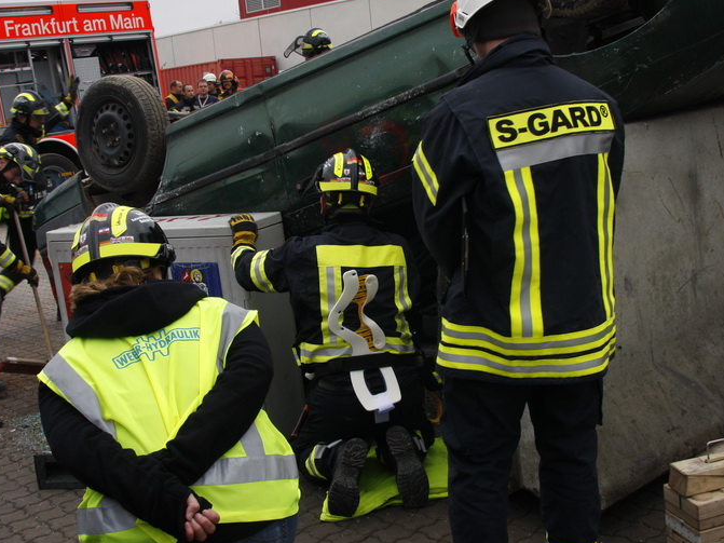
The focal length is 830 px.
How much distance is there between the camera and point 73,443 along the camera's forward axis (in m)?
1.83

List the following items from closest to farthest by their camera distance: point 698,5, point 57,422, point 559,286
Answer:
point 57,422, point 559,286, point 698,5

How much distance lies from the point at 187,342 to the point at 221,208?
2.61 m

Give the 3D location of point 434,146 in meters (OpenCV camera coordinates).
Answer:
(0.22, -0.37, 2.48)

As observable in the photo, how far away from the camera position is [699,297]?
3702 millimetres

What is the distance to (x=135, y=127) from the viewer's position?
4.82 m

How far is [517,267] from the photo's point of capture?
2402 mm

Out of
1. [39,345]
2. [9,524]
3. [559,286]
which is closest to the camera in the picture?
[559,286]

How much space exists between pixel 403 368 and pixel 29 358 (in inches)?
140

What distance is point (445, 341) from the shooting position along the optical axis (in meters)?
2.57

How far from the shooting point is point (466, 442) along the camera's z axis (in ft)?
8.26

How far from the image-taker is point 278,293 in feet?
13.3

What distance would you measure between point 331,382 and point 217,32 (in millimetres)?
22197

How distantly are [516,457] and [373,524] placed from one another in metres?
0.67

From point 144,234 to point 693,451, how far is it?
2.49 m

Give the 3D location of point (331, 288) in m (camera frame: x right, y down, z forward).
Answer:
(-0.13, 0.07, 3.55)

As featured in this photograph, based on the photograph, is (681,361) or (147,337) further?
(681,361)

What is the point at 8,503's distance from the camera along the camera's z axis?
3985mm

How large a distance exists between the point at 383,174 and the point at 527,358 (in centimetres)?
169

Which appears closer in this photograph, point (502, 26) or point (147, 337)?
point (147, 337)

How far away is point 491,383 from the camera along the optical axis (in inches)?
98.1

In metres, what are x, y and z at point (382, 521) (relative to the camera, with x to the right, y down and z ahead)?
(0.08, 1.05, 3.46)

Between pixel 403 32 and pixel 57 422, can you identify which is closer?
pixel 57 422
